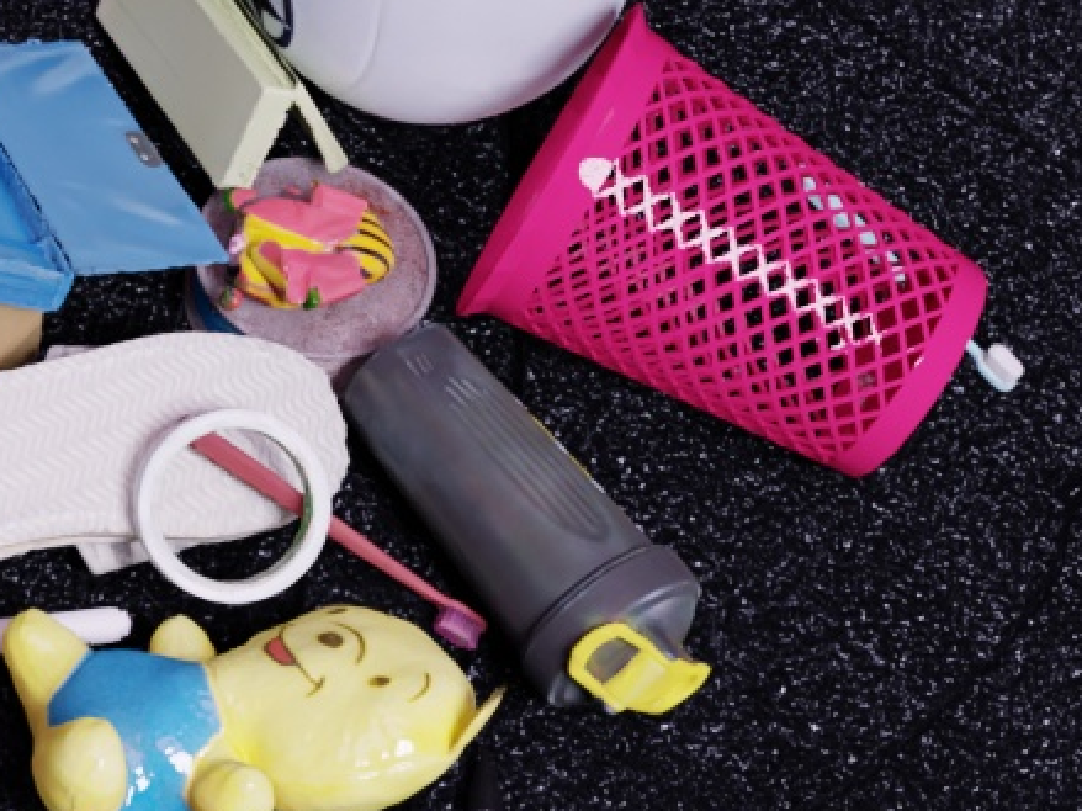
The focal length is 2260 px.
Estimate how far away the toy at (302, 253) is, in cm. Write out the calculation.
Opposite edges: (229, 250), (394, 250)
Actual size across the view ≈ 8.4 cm
Size in pixels = 394 - 229 = 165 px
Distance = focal length · actual size / size in pixels = 2260 · 8.4 / 165 = 115.1 cm
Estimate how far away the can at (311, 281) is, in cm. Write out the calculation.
Opposite edges: (202, 209), (432, 298)
Actual size across the view ≈ 13.2 cm
Size in pixels = √((432 - 202)² + (298 - 209)²) = 247 px
Distance = focal length · actual size / size in pixels = 2260 · 13.2 / 247 = 120.8 cm
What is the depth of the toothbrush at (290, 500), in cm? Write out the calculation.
Opposite edges: (205, 435), (479, 646)
Actual size across the view ≈ 17.0 cm
Size in pixels = √((479 - 205)² + (646 - 435)²) = 346 px
Distance = focal length · actual size / size in pixels = 2260 · 17.0 / 346 = 111.0 cm
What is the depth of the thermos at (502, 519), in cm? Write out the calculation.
Opposite edges: (403, 334), (667, 711)
Actual size across the view ≈ 22.9 cm
Size in pixels = √((667 - 403)² + (711 - 334)²) = 460 px
Distance = focal length · actual size / size in pixels = 2260 · 22.9 / 460 = 112.5 cm
